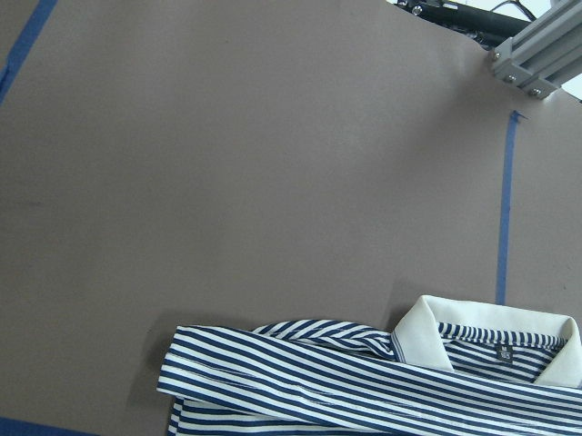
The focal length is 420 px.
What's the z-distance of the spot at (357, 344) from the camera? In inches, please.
About 11.6 inches.
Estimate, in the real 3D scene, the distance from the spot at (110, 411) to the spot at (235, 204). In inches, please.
About 5.8 inches.
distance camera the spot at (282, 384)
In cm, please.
About 26.4 centimeters.
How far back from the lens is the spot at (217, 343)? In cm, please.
About 25.8 centimeters.
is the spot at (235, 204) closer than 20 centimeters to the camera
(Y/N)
N.
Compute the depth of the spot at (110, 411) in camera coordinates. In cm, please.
About 24.0 centimeters.
